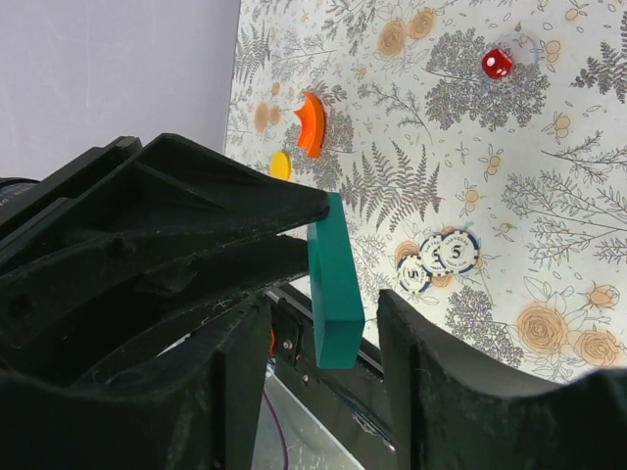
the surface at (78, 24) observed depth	26.6 inches
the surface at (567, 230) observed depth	12.6 inches
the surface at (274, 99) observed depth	25.5 inches
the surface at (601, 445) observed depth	1.2 inches
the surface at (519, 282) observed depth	13.8 inches
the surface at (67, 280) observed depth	5.5 inches
